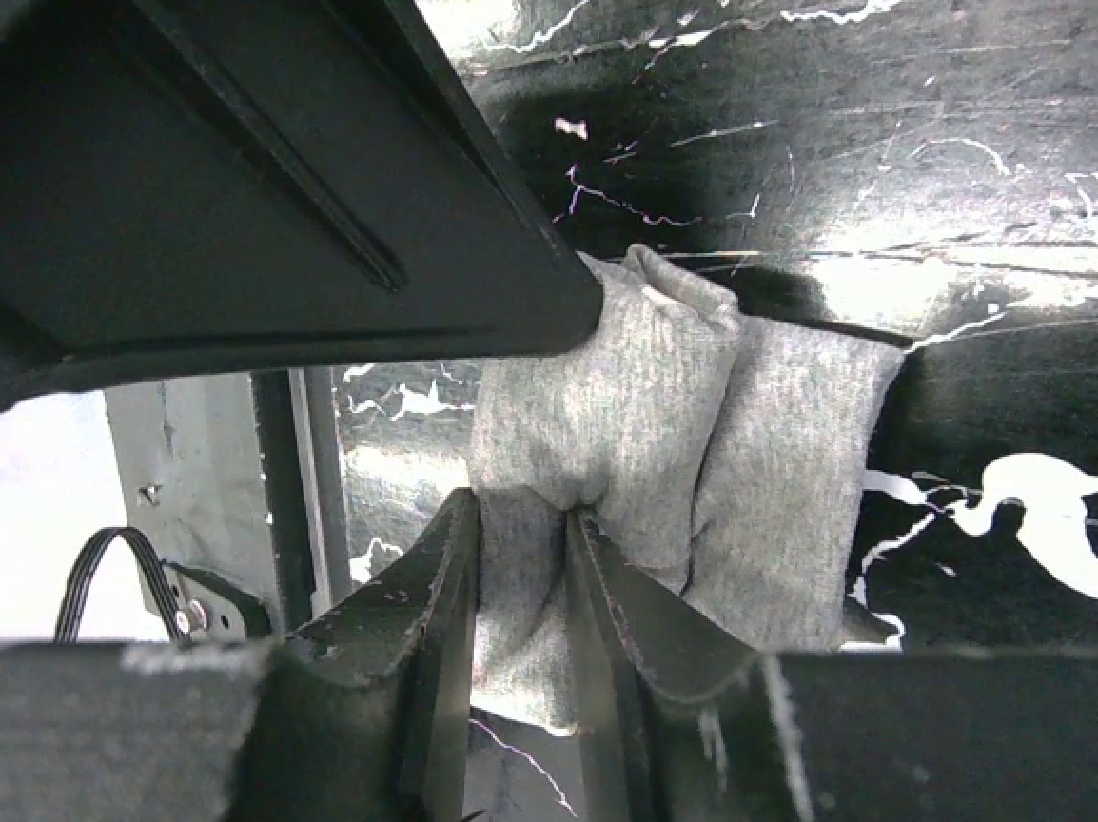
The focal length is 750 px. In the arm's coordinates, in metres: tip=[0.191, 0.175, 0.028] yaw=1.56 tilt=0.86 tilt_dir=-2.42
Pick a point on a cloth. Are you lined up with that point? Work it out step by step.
Cloth: pixel (710, 427)
Spot straight below the gripper: (525, 523)
Error right in the picture ≈ 0.035 m
Error up in the picture ≈ 0.024 m
Picture right, in the arm's axes = (cos(yaw), sin(yaw)) = (cos(1.56), sin(1.56)) = (0.011, 1.000)
Picture up, in the arm's axes = (-sin(yaw), cos(yaw)) = (-1.000, 0.011)
Move = error right * picture right + error up * picture up = 0.035 * (0.011, 1.000) + 0.024 * (-1.000, 0.011) = (-0.024, 0.035) m
Goal = tip + move = (0.191, 0.175) + (-0.024, 0.035) = (0.167, 0.210) m
Distance to move = sqrt((-0.024)^2 + 0.035^2) = 0.042 m
Lined up (within 0.02 m)? 0.042 >= 0.02, so no
